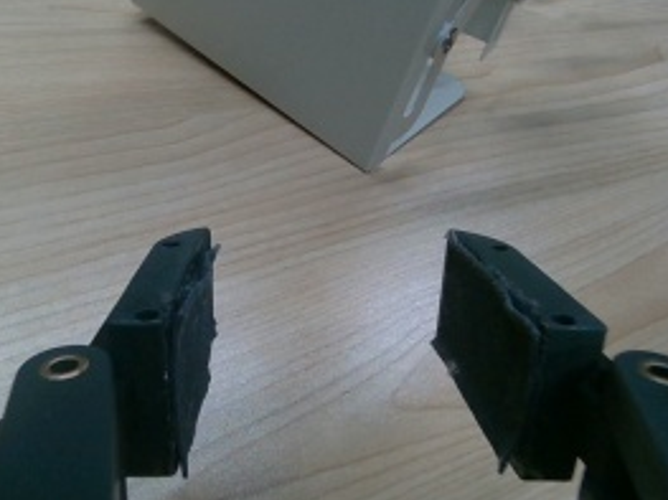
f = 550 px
The z-distance from the camera to pixel [115, 112] is 7.8 in.
The camera is separated from pixel [110, 176] by 7.0 in.
From the look of it, pixel [57, 196] is 6.6 in from the camera.
The range from the camera to pixel [31, 277] is 5.7 in.
